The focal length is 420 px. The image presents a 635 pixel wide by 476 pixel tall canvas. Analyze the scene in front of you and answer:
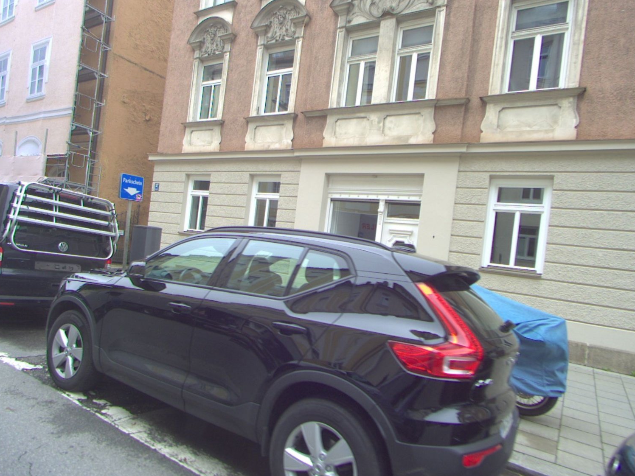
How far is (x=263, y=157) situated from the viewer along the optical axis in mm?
11341

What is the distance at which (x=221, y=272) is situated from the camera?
281cm

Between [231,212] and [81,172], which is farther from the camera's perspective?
[81,172]

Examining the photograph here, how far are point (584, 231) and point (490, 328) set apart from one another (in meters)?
6.45

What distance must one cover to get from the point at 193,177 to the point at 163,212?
153 centimetres

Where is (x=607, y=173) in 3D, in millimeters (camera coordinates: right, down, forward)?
(5034, -1072, 7514)

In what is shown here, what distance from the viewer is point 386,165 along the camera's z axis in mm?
9594

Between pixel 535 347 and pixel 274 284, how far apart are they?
2.89 metres

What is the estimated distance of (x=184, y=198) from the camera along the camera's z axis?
13.1m

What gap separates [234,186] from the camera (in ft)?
39.3

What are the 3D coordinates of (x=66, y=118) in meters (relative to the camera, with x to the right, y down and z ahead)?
(-8.81, -4.05, 14.52)

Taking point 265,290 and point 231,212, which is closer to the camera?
point 265,290

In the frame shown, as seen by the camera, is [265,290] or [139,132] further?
[139,132]

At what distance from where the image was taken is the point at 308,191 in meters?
10.6

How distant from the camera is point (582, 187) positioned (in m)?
7.67

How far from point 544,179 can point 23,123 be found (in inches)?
711

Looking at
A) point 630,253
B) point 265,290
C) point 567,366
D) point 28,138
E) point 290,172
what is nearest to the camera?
point 265,290

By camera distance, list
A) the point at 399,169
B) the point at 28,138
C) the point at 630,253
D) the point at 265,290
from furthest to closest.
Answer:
the point at 28,138 → the point at 399,169 → the point at 630,253 → the point at 265,290

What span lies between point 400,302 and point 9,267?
211 inches

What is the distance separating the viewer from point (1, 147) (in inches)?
669

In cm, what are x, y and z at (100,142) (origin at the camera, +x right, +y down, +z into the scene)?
(-820, -346, 1566)

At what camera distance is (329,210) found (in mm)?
10598

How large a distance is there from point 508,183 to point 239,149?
7136 millimetres
